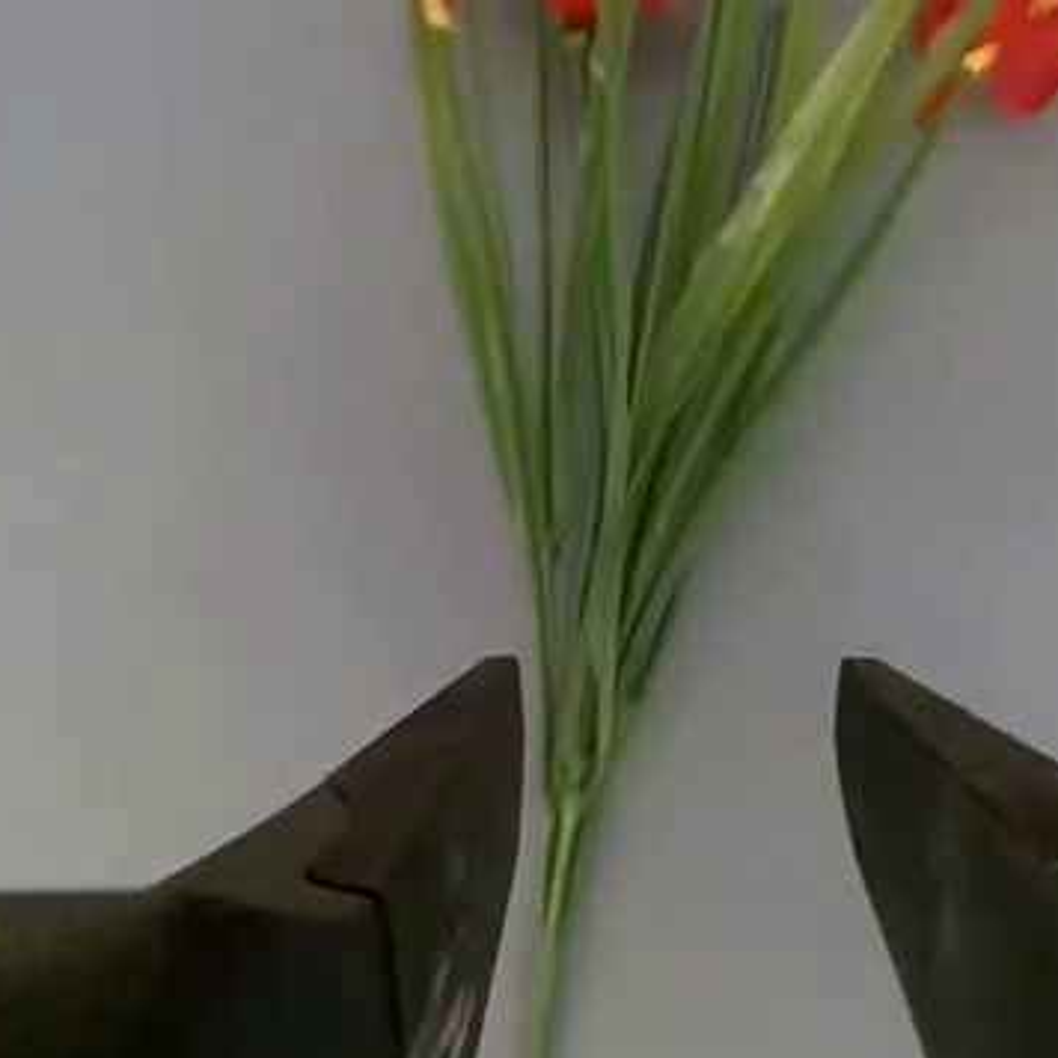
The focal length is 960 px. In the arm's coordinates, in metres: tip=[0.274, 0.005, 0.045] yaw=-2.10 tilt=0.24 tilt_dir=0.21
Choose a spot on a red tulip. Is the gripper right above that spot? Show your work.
Red tulip: at (1050, 49)
Spot straight below the gripper: (707, 598)
Error right in the picture ≈ 0.044 m
Error up in the picture ≈ 0.079 m
Picture right, in the arm's axes = (cos(yaw), sin(yaw)) = (cos(-2.10), sin(-2.10)) = (-0.505, -0.863)
Picture up, in the arm's axes = (-sin(yaw), cos(yaw)) = (0.863, -0.505)
Move = error right × picture right + error up × picture up = 0.044 × (-0.505, -0.863) + 0.079 × (0.863, -0.505) = (0.046, -0.078) m
New position = tip + move = (0.274, 0.005) + (0.046, -0.078) = (0.320, -0.073) m
Length of the move = √(0.046² + (-0.078)²) = 0.091 m
Lined up (within 0.02 m)? 0.091 ≥ 0.02, so no
